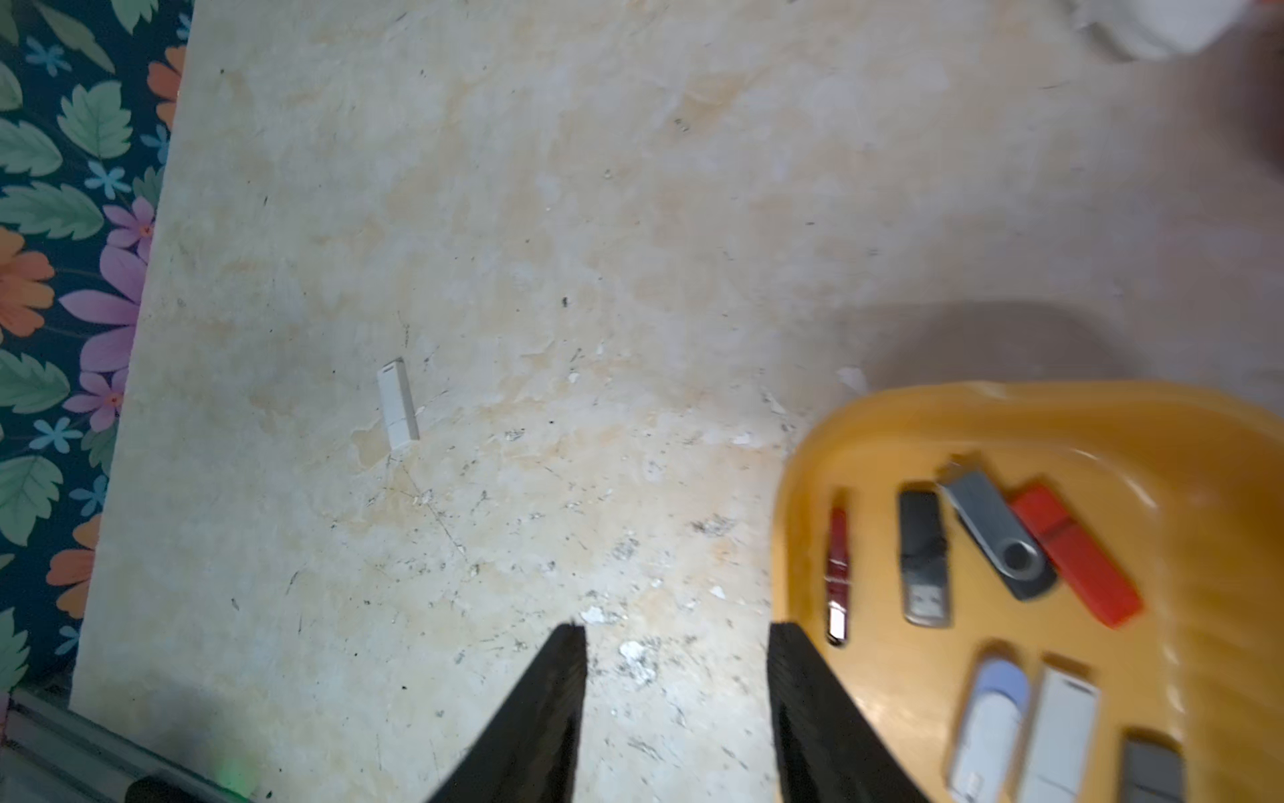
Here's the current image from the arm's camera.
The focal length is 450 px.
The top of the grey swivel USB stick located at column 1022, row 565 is 16 millimetres above the work surface.
